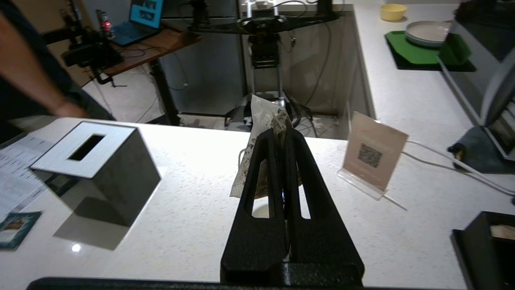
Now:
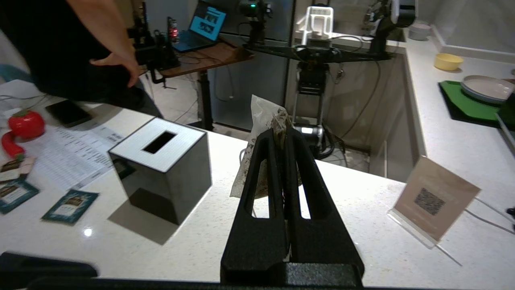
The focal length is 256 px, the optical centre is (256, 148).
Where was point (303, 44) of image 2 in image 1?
[249, 17]
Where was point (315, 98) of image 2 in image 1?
[272, 71]
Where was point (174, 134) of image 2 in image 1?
[102, 136]
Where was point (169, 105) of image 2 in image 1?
[131, 104]
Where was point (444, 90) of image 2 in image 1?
[389, 41]
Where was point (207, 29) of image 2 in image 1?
[147, 16]
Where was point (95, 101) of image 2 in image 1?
[31, 116]
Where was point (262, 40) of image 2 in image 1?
[206, 20]
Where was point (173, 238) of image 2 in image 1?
[124, 240]
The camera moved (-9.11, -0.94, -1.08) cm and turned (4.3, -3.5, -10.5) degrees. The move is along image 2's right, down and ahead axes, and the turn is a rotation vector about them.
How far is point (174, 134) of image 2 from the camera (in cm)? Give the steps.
Match in image 1: (102, 136)
Lens distortion: small
Corrected for the turn = (102, 136) rotated by (-4.3, 3.5, 10.5) degrees = (126, 130)
Disparity in x = 126 - 174 = -48 px
Pixels from centre = 126 - 256 = -130 px
Depth = (focal length × move right - pixels from centre × move ahead) / disparity = (256 × (-9.11) - (-130) × (-1.08)) / (-48) = (-2332.16 - 140.4) / (-48) = -2472.56 / (-48) = 51.5 cm
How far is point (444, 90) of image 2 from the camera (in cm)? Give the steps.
Match in image 1: (389, 41)
Lens distortion: small
Corrected for the turn = (389, 41) rotated by (-4.3, 3.5, 10.5) degrees = (422, 87)
Disparity in x = 422 - 444 = -22 px
Pixels from centre = 422 - 256 = 166 px
Depth = (focal length × move right - pixels from centre × move ahead) / disparity = (256 × (-9.11) - 166 × (-1.08)) / (-22) = (-2332.16 - (-179.28)) / (-22) = -2152.88 / (-22) = 97.9 cm
